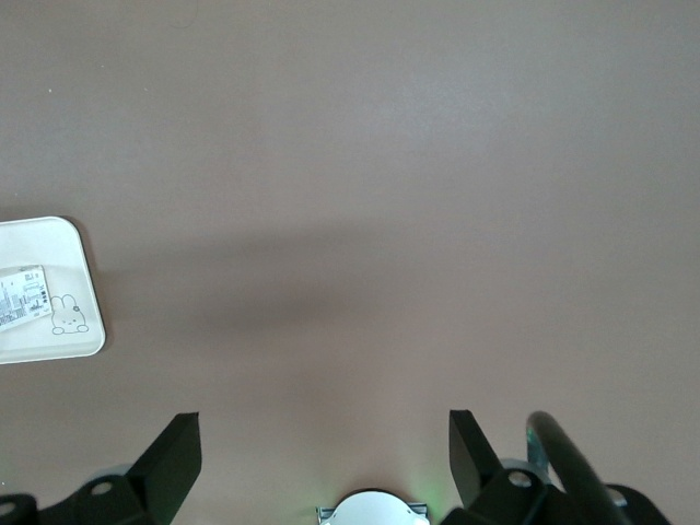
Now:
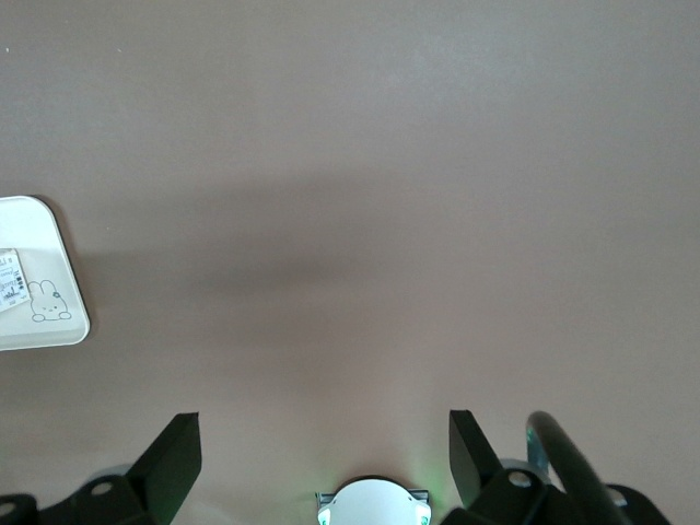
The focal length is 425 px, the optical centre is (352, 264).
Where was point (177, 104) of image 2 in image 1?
[195, 135]
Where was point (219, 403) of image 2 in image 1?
[224, 414]
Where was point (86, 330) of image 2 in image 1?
[102, 343]
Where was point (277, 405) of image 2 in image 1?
[279, 416]
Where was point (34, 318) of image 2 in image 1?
[54, 331]
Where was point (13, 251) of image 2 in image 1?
[40, 267]
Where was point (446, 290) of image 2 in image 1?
[438, 303]
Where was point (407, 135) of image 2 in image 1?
[399, 160]
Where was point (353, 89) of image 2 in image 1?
[351, 120]
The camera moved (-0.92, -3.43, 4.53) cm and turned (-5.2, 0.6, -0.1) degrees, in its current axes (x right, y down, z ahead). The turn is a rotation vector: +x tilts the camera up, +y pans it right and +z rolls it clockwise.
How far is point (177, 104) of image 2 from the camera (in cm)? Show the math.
Match in image 1: (195, 135)
Lens distortion: small
Without the rotation = (195, 135) rotated by (5.2, -0.6, 0.1) degrees = (185, 91)
Shift in y = 91 - 104 = -13 px
Pixels from centre = 91 - 264 = -173 px
Depth = (focal length × move down - pixels from centre × move ahead) / shift = (425 × (-3.43) - (-173) × 4.53) / (-13) = (-1457.75 - (-783.69)) / (-13) = -674.06 / (-13) = 51.9 cm
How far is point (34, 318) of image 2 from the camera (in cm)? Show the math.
Match in image 1: (54, 331)
Lens distortion: small
Without the rotation = (54, 331) rotated by (5.2, -0.6, 0.1) degrees = (50, 292)
Shift in y = 292 - 318 = -26 px
Pixels from centre = 292 - 264 = 28 px
Depth = (focal length × move down - pixels from centre × move ahead) / shift = (425 × (-3.43) - 28 × 4.53) / (-26) = (-1457.75 - 126.84) / (-26) = -1584.59 / (-26) = 60.9 cm
